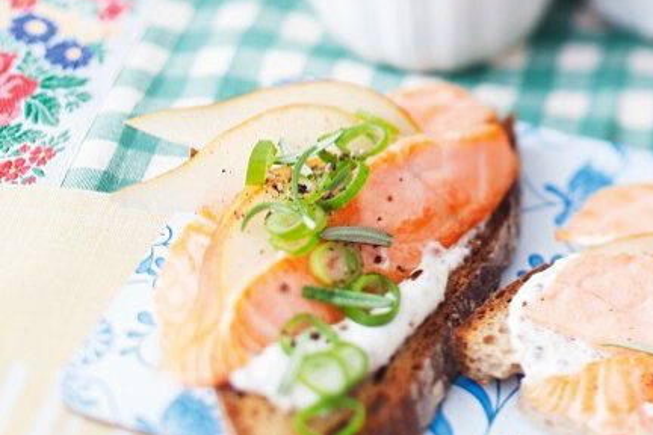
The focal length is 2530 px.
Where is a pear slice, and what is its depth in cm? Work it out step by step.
Location: (268, 101)
Edge pixels: (129, 124), (398, 104)
Span in pixels = √((398 − 129)² + (124 − 104)²) = 270 px
Real span ≈ 6.9 cm
Distance from the camera = focal length × real span ÷ span in pixels = 2530 × 6.9 ÷ 270 = 64.7 cm
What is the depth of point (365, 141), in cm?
63.1
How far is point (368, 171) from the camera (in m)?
0.616
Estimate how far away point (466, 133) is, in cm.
64.4
